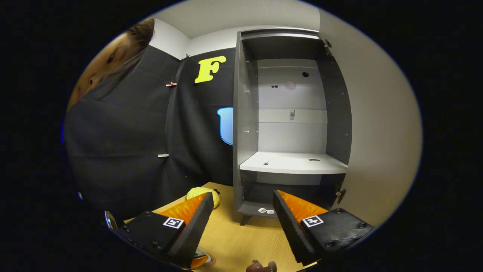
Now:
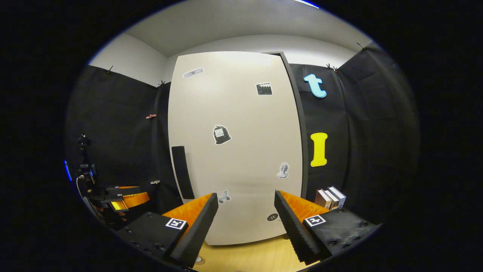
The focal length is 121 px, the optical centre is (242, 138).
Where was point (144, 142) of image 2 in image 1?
[159, 110]
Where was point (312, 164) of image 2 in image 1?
hidden
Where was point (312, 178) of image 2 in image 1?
hidden
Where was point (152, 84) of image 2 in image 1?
[176, 56]
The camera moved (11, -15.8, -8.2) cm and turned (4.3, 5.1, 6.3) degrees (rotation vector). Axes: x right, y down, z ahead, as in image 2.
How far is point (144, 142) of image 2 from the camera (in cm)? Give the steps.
In image 1: (159, 110)
Lens distortion: too large to triangulate
Estimated depth: about 80.5 cm
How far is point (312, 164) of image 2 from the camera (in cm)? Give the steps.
In image 1: hidden, so can't triangulate
Estimated depth: about 79.0 cm
